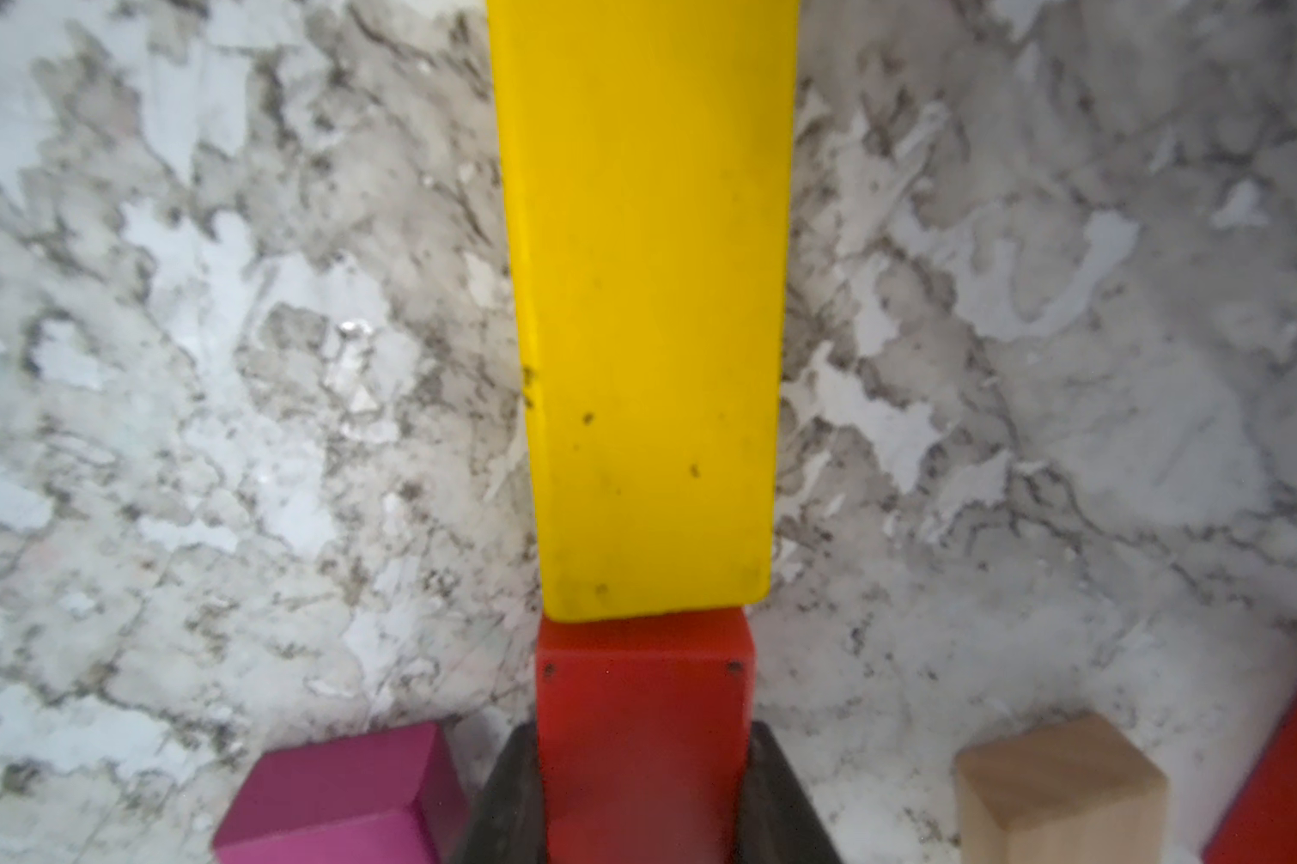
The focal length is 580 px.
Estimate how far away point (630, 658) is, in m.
0.07
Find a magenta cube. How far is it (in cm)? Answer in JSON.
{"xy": [337, 836], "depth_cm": 8.2}
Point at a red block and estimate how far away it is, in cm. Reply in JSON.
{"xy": [641, 685], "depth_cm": 7.5}
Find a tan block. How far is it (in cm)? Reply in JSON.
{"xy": [1064, 796], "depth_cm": 9.8}
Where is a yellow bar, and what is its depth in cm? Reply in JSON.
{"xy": [641, 16], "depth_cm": 5.3}
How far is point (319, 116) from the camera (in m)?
0.07
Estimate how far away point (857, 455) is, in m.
0.09
